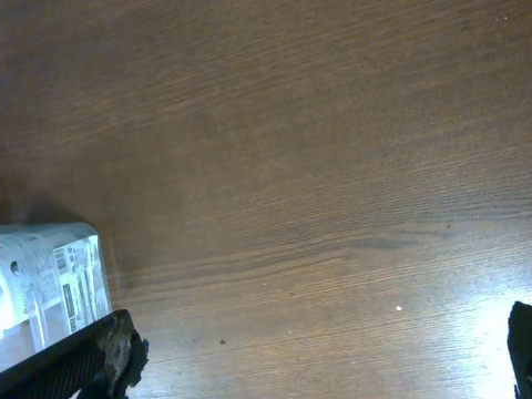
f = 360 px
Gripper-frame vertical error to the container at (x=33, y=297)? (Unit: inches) 4.7 down
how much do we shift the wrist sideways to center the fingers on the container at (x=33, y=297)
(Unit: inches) 8.6 to the left
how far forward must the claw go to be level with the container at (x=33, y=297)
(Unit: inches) 6.0
